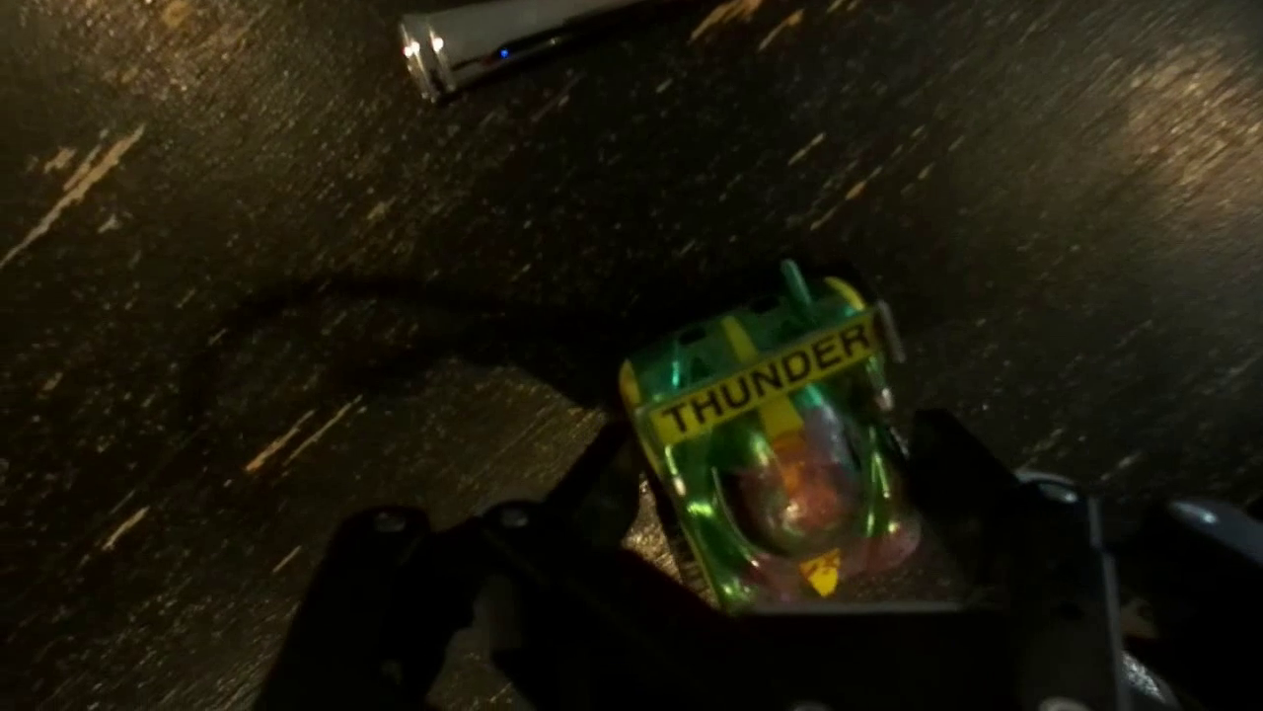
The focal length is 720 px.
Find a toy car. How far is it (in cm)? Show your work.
Location: (756, 393)
Endpoints: (733, 310), (856, 574)
Span in pixels = sqrt((856 - 733)**2 + (574 - 310)**2) = 291 px
Real span ~ 6.3 cm
Distance from the camera = focal length * real span / span in pixels = 720 * 6.3 / 291 = 15.6 cm
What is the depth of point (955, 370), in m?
0.188
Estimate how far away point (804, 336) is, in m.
0.147
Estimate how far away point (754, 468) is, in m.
0.146
